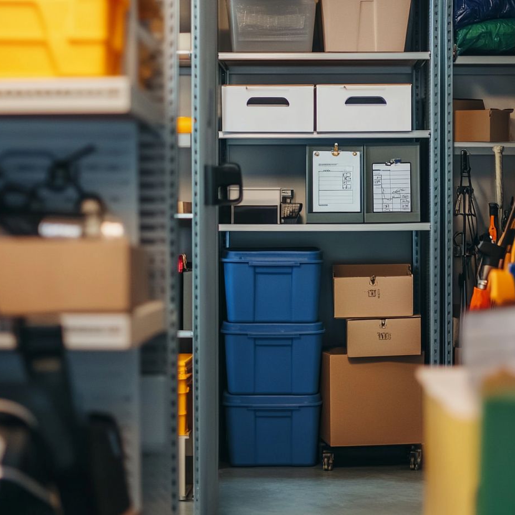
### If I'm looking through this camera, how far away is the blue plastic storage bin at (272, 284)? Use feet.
15.2 feet.

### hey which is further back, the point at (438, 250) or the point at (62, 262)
The point at (438, 250).

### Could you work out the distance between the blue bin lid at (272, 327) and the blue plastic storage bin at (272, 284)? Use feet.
0.6 feet.

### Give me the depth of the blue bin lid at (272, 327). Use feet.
15.2 feet.

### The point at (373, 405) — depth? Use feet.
15.2 feet.

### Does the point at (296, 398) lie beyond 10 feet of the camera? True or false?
True.

